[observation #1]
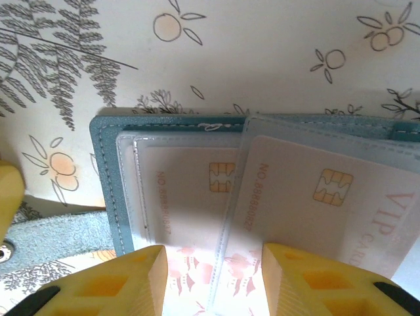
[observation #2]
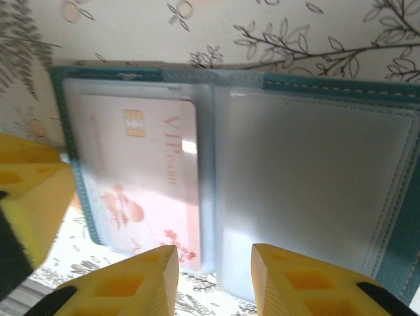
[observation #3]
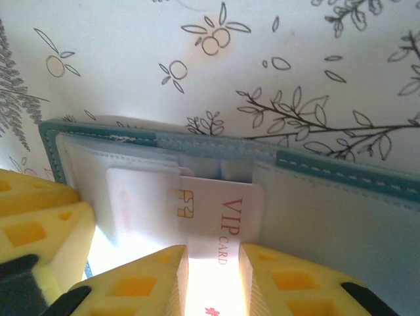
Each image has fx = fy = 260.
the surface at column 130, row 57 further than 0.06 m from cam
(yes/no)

Yes

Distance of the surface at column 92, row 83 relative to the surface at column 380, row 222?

Just about 0.107 m.

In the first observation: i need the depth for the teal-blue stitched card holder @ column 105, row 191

Maybe 0.102 m.

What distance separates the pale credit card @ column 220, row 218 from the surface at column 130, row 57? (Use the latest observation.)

~0.063 m

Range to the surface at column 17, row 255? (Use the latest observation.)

It's about 0.072 m away.

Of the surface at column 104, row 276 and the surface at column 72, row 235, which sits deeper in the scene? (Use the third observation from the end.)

The more distant is the surface at column 72, row 235.

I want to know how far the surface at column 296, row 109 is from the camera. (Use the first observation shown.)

The camera is 0.085 m from the surface at column 296, row 109.

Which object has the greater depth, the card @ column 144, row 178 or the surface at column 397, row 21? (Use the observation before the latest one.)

The card @ column 144, row 178 is more distant.

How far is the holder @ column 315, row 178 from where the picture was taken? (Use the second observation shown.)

That's 0.094 m.

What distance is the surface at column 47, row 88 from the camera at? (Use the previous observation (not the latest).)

Around 0.127 m.

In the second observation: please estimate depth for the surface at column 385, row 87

Around 0.080 m.

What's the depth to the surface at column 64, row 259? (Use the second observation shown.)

0.186 m from the camera.

